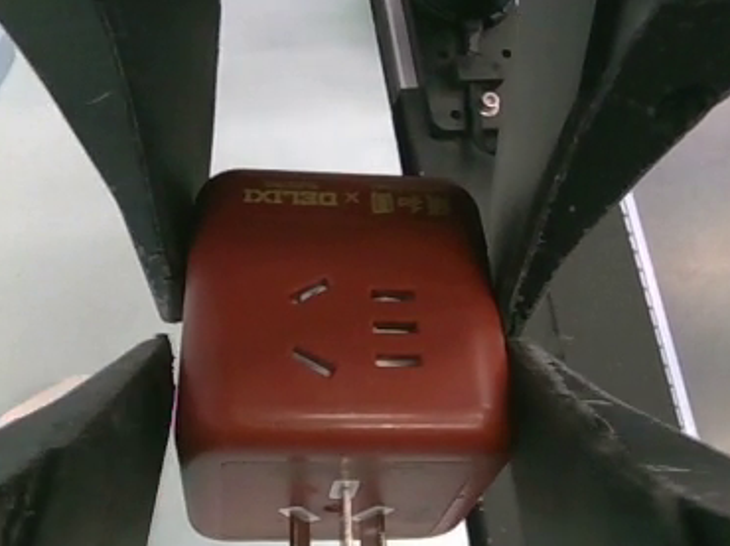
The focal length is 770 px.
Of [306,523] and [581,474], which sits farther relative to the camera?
[306,523]

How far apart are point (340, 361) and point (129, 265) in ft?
0.927

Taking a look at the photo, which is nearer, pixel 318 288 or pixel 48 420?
pixel 48 420

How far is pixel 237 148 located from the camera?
419mm

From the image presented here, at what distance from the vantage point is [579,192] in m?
0.120

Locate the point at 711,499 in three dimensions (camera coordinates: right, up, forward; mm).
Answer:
(33, -22, 74)

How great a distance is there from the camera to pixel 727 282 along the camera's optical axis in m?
0.455

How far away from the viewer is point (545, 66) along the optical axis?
0.126 meters

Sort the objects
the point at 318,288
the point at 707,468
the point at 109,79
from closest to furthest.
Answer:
1. the point at 707,468
2. the point at 109,79
3. the point at 318,288

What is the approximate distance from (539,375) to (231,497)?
0.059m

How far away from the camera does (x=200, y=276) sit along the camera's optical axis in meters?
0.137

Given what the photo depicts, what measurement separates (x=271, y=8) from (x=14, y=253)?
0.204 meters

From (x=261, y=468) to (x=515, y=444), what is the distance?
0.044 metres

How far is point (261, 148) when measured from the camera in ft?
1.386

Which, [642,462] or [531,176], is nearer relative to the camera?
[642,462]

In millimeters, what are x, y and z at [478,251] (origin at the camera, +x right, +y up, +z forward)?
(22, 4, 148)

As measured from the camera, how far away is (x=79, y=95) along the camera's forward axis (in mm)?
111

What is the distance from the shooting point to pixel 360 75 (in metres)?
0.451

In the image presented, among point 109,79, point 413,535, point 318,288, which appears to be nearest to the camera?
point 109,79

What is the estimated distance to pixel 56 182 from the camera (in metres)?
0.392

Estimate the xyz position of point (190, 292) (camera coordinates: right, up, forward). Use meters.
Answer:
(-0.031, -0.004, 0.137)

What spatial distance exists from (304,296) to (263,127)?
30.7 centimetres

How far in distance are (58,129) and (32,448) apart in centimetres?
34.6
